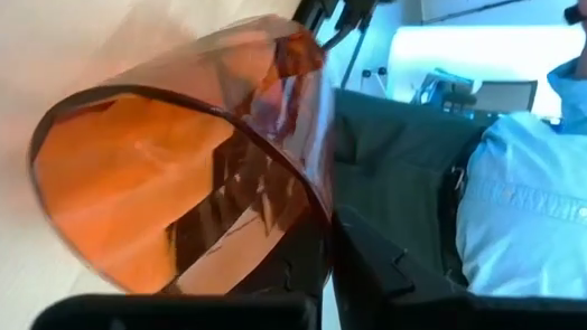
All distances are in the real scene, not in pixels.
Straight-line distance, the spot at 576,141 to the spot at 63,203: 0.658 m.
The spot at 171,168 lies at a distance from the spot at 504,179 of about 0.570 m.
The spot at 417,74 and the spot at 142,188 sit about 2.423 m from each other.
